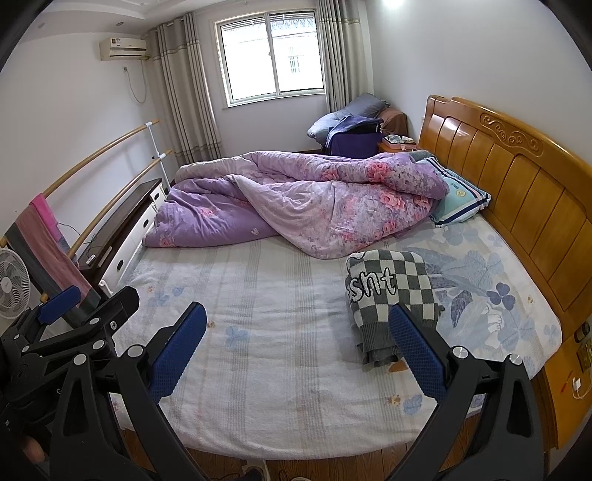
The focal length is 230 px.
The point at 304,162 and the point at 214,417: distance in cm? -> 125.6
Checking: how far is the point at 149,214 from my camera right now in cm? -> 204.2
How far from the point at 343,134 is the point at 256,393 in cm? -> 222.8
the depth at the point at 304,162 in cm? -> 123.9
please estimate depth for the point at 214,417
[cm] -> 48.7
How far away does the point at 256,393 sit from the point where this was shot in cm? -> 54.8
